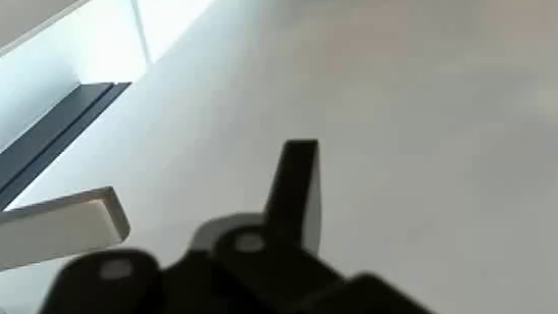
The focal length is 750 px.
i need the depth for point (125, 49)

113.7 cm

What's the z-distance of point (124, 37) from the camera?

114.1 cm

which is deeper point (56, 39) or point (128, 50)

point (128, 50)

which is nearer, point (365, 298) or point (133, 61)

point (365, 298)

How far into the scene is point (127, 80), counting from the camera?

113.6 cm

